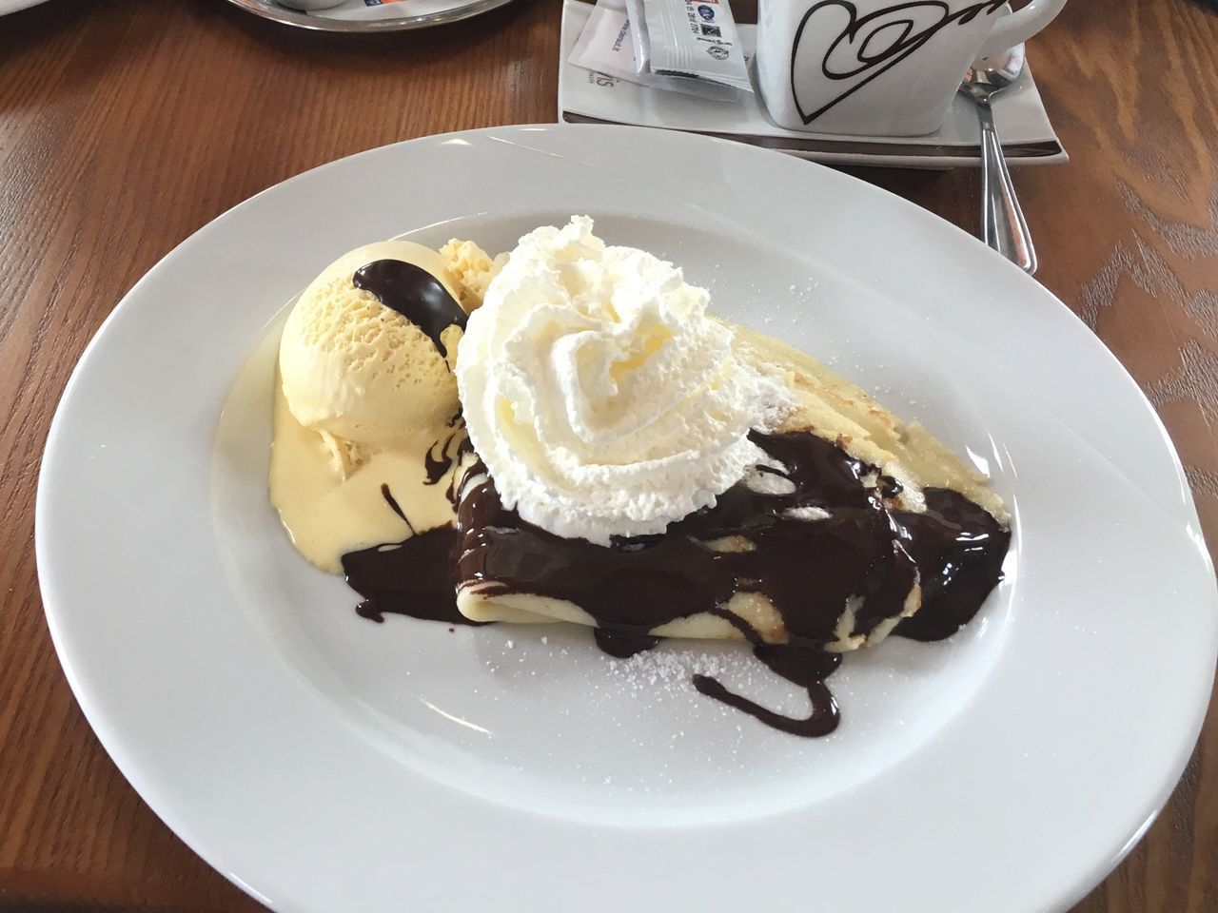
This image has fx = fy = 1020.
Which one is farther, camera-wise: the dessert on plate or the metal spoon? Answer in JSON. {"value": "metal spoon"}
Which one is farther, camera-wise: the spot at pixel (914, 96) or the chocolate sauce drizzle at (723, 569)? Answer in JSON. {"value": "spot at pixel (914, 96)"}
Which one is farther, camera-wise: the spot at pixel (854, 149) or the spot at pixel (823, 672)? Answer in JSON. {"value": "spot at pixel (854, 149)"}
